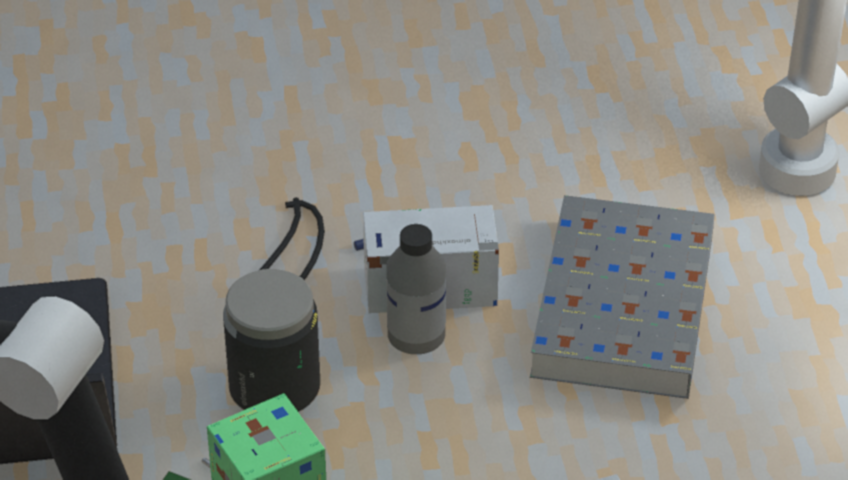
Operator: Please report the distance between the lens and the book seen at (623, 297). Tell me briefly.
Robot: It's 2.34 meters away.
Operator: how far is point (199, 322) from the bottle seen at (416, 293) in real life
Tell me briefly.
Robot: approx 0.23 meters
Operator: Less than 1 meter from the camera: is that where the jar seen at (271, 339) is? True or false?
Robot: false
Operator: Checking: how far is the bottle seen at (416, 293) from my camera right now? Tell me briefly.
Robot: Estimated at 2.28 meters.
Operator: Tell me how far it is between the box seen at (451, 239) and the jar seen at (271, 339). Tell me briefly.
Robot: The distance is about 0.23 meters.
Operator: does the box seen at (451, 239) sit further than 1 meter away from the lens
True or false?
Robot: true
